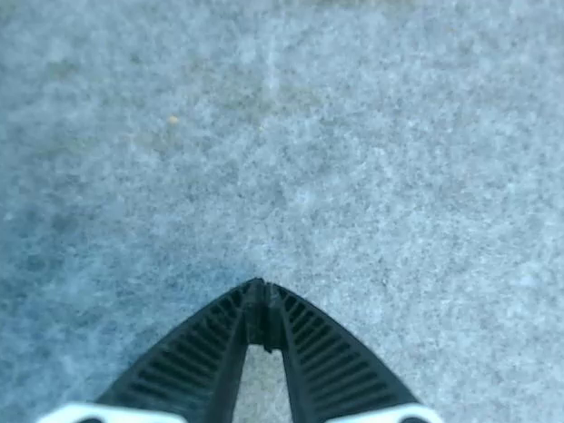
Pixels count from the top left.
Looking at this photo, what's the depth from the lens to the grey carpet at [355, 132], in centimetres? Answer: 13.3 centimetres.
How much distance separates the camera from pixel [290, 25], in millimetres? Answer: 132 millimetres.
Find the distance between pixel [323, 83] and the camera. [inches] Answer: 5.2 inches.
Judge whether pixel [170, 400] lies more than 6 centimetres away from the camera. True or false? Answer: True.
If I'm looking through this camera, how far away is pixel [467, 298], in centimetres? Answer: 13.3 centimetres.
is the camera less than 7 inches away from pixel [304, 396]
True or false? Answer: True.
